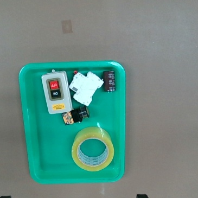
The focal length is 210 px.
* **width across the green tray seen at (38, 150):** 10.4 inches
